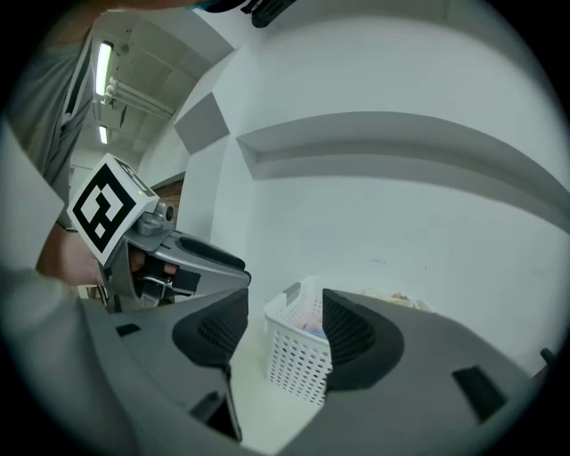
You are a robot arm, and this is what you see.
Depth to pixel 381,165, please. 38.5 cm
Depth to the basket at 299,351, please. 16.5 cm
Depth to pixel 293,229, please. 52.7 cm
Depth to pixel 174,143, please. 101.4 cm
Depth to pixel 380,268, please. 37.6 cm
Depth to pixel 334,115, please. 32.3 cm
